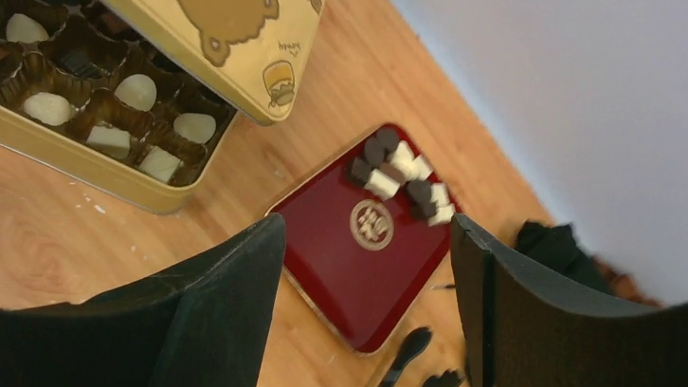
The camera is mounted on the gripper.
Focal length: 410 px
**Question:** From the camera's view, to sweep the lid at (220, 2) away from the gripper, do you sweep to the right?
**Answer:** No

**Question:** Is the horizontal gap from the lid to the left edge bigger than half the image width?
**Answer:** No

